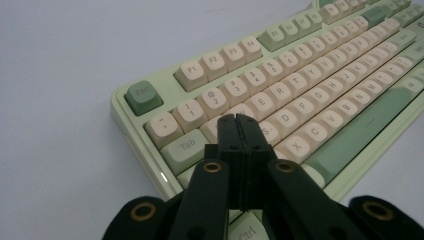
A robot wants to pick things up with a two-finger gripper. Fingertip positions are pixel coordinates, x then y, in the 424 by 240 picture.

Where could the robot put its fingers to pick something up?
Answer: [[116, 114], [168, 86]]

